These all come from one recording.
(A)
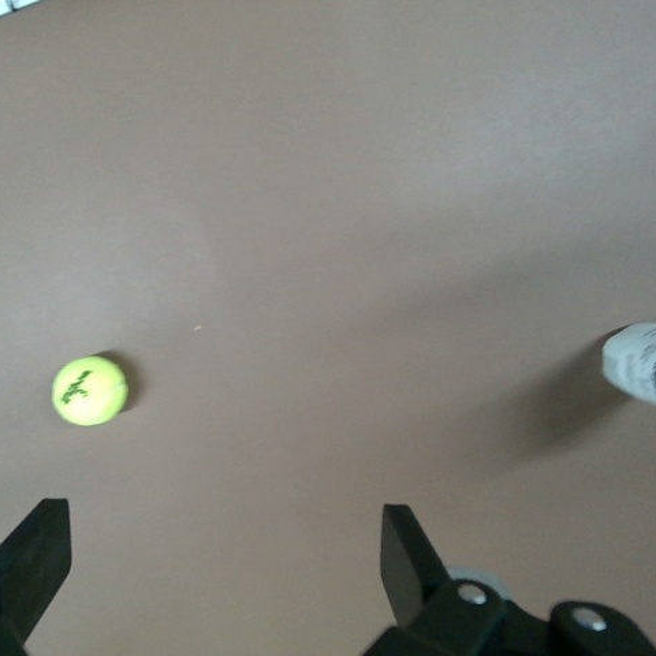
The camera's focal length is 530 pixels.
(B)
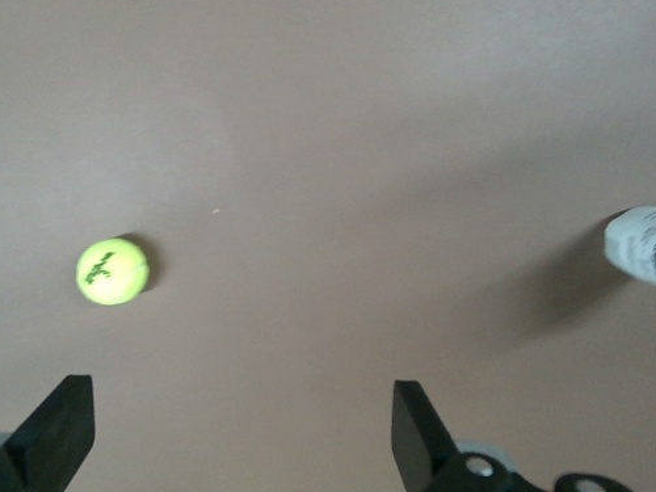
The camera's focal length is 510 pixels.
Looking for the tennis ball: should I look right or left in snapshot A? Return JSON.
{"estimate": "left"}
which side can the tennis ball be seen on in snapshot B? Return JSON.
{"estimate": "left"}
